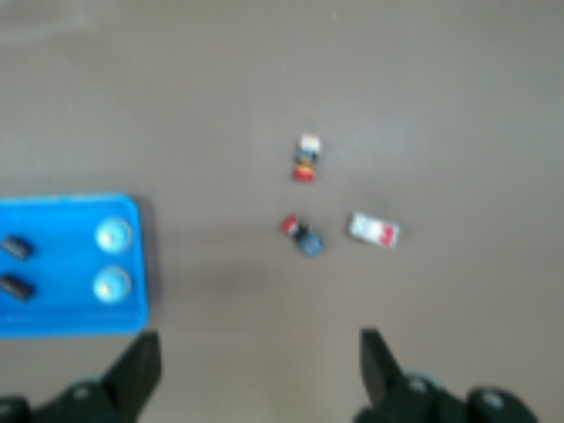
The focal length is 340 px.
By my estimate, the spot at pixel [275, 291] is 660 mm from the camera.
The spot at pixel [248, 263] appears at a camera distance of 655 mm.
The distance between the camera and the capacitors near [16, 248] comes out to 638 mm.
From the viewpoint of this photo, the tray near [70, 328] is 652 mm away.
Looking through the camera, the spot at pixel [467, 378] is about 670 mm away.
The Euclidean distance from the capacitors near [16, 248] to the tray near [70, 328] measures 183 mm.
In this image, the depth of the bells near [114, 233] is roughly 613 mm.
